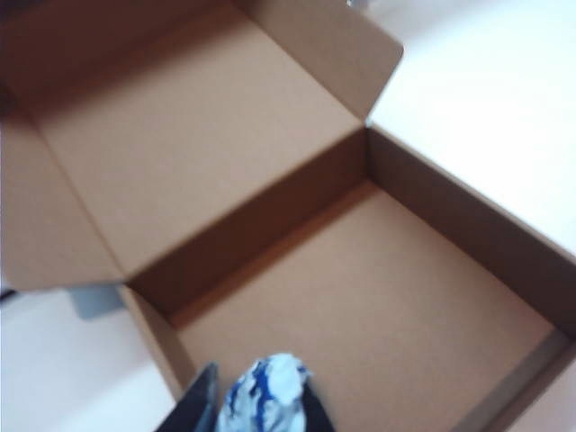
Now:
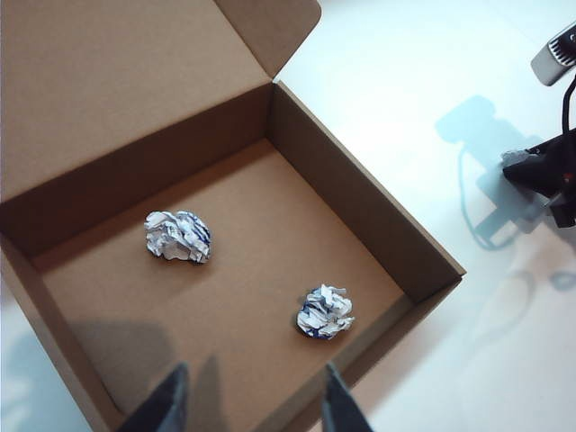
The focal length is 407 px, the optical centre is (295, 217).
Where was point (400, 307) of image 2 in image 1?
[551, 345]
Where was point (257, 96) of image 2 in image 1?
[352, 141]
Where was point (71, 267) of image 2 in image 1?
[202, 323]
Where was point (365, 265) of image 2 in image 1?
[499, 299]
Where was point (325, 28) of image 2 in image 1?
[417, 65]
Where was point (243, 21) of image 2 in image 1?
[330, 76]
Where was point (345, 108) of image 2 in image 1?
[449, 136]
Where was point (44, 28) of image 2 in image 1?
[167, 121]
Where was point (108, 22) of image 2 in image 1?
[216, 106]
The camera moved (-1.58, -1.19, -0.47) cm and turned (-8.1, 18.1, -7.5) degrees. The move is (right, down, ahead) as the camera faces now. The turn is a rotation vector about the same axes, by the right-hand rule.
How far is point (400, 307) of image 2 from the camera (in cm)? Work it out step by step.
Match in image 1: (551, 345)
Lens distortion: small
Without the rotation = (551, 345) rotated by (8.1, -18.1, 7.5) degrees = (380, 292)
Disparity in x = 380 - 400 = -20 px
Pixels from centre = 380 - 295 = 85 px
Depth = (focal length * move right - pixels from centre * move ahead) / disparity = (407 * (-1.58) - 85 * (-0.47)) / (-20) = (-643.06 - (-39.95)) / (-20) = -603.11 / (-20) = 30.2 cm
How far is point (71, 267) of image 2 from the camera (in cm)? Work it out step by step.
Match in image 1: (202, 323)
Lens distortion: small
Without the rotation = (202, 323) rotated by (8.1, -18.1, 7.5) degrees = (44, 250)
Disparity in x = 44 - 71 = -27 px
Pixels from centre = 44 - 295 = -251 px
Depth = (focal length * move right - pixels from centre * move ahead) / disparity = (407 * (-1.58) - (-251) * (-0.47)) / (-27) = (-643.06 - 117.97) / (-27) = -761.03 / (-27) = 28.2 cm
